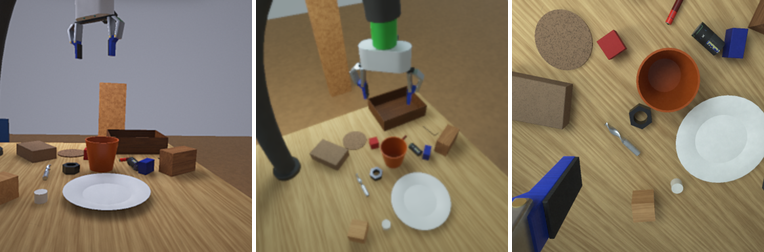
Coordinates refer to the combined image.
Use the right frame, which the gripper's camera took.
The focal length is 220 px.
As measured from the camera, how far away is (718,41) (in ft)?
1.13

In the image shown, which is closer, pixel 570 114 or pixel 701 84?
pixel 701 84

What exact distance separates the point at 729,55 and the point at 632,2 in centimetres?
17.5

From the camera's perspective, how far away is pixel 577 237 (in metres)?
0.52

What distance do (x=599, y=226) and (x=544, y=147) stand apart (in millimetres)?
213

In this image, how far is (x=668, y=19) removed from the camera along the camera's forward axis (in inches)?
13.83

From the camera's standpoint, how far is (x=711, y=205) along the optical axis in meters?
0.47

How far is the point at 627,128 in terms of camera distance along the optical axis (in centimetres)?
42.4

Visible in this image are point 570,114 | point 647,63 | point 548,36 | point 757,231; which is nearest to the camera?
point 647,63

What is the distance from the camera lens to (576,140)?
0.44 metres

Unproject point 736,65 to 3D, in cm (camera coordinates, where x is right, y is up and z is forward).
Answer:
(17.2, 10.5, 37.8)

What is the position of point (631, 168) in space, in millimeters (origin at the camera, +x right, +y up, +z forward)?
(-12, -85, 451)

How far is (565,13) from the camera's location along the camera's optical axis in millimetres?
362

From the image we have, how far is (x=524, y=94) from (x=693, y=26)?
299 mm

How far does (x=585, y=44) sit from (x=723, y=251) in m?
0.54

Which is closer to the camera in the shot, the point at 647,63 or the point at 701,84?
the point at 647,63

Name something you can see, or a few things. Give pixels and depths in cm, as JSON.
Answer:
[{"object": "plate", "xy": [723, 138], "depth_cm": 41.8}, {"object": "battery", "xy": [708, 38], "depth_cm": 34.2}, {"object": "nut", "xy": [638, 122], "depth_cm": 40.6}, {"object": "block", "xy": [611, 44], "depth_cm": 34.7}, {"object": "cup", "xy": [668, 80], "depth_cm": 38.7}]

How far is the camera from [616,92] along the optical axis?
0.40 metres
